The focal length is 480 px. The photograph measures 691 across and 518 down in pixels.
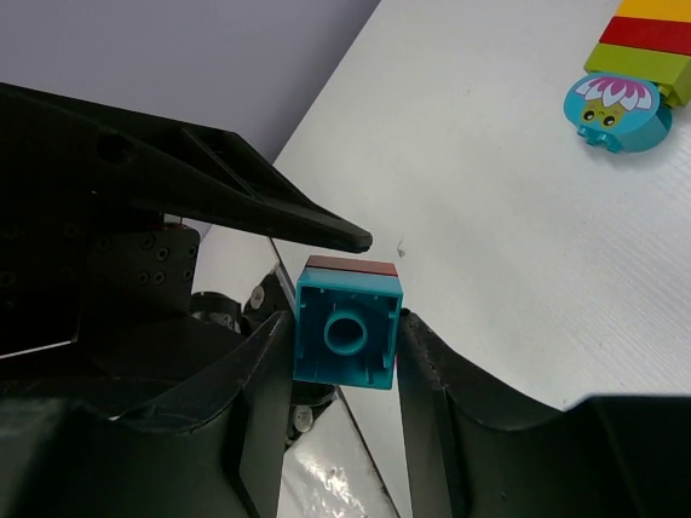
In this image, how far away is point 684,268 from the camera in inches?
11.38

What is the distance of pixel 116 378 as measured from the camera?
0.143m

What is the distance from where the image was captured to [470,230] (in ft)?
1.347

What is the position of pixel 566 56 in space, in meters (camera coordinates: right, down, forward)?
(0.178, -0.163, 0.380)

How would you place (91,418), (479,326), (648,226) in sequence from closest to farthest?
1. (91,418)
2. (648,226)
3. (479,326)

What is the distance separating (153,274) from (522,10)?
0.405 meters

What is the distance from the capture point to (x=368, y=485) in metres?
0.424

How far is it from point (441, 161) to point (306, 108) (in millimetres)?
303

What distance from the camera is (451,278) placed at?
411mm

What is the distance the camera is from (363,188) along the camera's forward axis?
1.722 feet

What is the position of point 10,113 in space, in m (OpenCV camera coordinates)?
(-0.083, -0.036, 0.116)

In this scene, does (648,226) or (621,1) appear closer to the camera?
(648,226)

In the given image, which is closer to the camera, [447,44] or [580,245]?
[580,245]

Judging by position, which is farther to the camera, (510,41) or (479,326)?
(510,41)

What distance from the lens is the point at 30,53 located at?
0.514 meters

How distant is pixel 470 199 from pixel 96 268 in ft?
1.071

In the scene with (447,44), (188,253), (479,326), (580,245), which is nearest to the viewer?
(188,253)

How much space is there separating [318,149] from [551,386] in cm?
39.9

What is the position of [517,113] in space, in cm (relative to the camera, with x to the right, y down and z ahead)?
(14.6, -12.4, 40.2)

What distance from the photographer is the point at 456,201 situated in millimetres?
428

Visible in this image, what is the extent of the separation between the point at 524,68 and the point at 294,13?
321 mm

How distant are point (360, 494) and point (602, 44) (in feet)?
1.344

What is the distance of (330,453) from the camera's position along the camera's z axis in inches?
18.32
